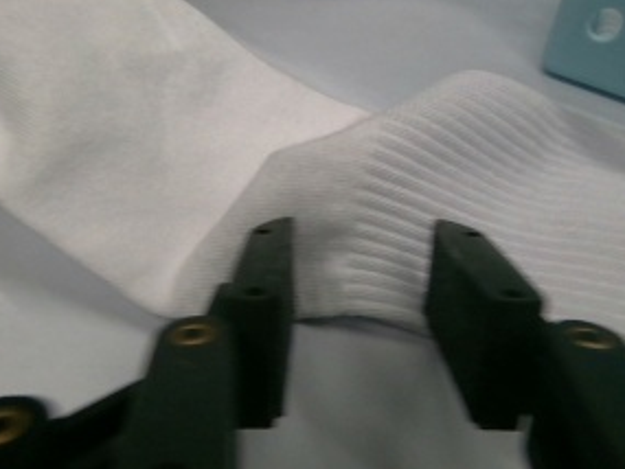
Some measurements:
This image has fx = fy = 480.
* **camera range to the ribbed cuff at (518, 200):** 4 in
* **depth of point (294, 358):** 4 in
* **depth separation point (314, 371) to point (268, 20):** 3 in
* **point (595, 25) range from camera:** 5 in
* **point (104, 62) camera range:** 4 in
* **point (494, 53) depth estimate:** 7 in
